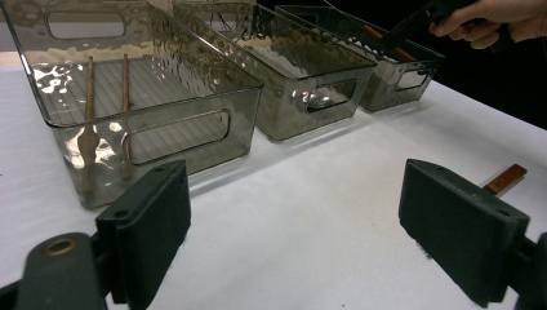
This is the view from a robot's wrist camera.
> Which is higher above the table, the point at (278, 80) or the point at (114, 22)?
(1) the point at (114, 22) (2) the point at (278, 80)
2
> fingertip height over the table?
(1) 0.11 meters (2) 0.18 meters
1
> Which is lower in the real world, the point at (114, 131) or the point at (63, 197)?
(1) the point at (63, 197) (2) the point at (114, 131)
1
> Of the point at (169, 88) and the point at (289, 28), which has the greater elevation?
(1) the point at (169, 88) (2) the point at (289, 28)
2
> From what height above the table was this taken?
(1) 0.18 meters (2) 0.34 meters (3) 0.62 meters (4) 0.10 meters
1
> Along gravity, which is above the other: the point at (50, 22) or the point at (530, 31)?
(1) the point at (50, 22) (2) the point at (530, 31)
2
